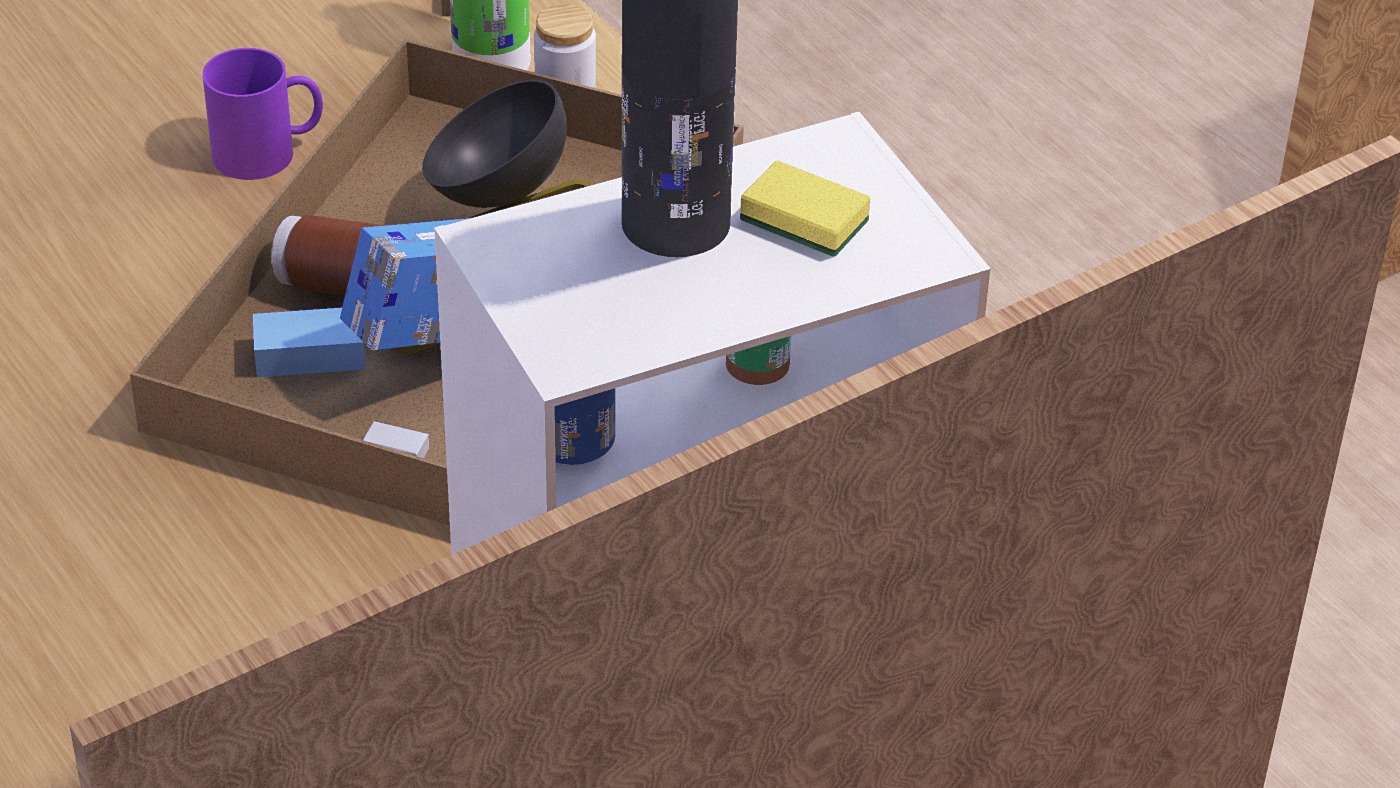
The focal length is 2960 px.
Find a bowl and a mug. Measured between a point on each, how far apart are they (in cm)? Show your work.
Bowl: pixel (499, 146), depth ≈ 313.2 cm
Mug: pixel (252, 112), depth ≈ 312.9 cm
Offset in the image plane ≈ 26.3 cm
Depth offset = 313.2 − 312.9 = 0.3 cm
Straight-line distance = √(offset in the image plane² + depth offset²) = √(26.3² + 0.3²) = 26.3 cm
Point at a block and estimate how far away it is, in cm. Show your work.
Location: (305, 343)
Opposite edges: (254, 345), (359, 338)
Apparent size = √((359 − 254)² + (345 − 338)²) = 105 px
Actual size ≈ 10.4 cm
Depth = focal length × actual size ÷ apparent size = 2960 × 10.4 ÷ 105 = 293.2 cm
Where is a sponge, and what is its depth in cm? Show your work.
Location: (805, 208)
Opposite edges: (750, 186), (860, 229)
Apparent size = √((860 − 750)² + (229 − 186)²) = 118 px
Actual size ≈ 9.5 cm
Depth = focal length × actual size ÷ apparent size = 2960 × 9.5 ÷ 118 = 238.3 cm
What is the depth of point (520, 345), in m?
2.270
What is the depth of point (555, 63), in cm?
320.2
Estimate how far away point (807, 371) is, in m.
2.491
